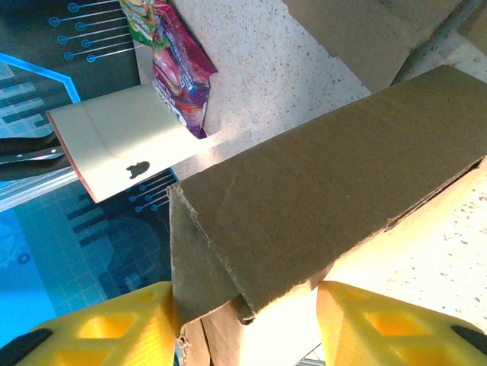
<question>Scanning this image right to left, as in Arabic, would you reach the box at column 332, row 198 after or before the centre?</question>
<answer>Before.</answer>
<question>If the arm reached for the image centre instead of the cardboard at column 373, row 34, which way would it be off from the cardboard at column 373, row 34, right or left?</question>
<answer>Left.</answer>
